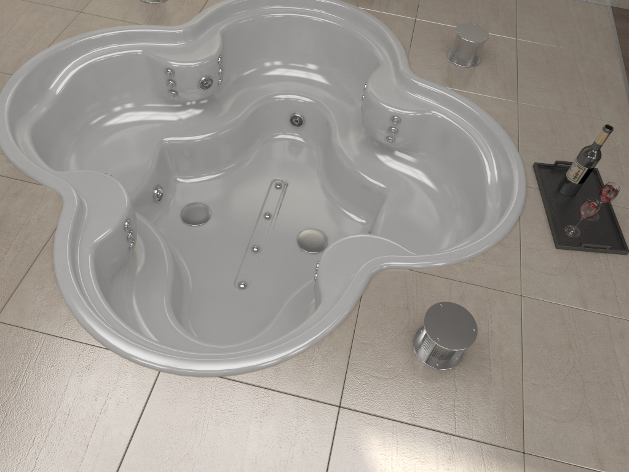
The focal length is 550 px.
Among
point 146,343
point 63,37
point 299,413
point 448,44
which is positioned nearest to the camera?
point 299,413

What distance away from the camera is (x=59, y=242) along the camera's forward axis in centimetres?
169

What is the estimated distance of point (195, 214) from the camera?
2.64m

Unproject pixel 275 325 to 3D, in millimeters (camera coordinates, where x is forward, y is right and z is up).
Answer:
(2046, -145, -334)

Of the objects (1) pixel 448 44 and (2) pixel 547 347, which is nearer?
(2) pixel 547 347

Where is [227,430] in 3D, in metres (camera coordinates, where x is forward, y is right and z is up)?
(1.41, -0.22, -0.50)

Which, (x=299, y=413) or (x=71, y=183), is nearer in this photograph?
(x=299, y=413)

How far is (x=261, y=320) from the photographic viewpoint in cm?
233

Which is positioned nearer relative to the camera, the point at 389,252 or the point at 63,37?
the point at 389,252

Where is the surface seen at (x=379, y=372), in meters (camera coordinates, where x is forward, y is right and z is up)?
(1.55, 0.18, -0.39)

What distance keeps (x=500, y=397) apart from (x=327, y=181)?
5.07 feet

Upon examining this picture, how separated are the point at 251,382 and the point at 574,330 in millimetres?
998

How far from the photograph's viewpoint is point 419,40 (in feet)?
8.46

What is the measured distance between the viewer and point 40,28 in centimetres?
238

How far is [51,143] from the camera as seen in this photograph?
2335 mm

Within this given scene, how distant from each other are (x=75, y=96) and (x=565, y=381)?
222cm

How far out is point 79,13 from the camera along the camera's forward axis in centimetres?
248

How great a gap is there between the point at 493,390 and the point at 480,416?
9 cm

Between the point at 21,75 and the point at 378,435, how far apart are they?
1.90 metres

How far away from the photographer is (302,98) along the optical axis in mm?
2877

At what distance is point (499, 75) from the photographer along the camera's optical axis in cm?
246

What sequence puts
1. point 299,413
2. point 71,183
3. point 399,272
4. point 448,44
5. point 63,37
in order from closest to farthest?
1. point 299,413
2. point 399,272
3. point 71,183
4. point 63,37
5. point 448,44

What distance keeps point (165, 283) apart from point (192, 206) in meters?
0.64
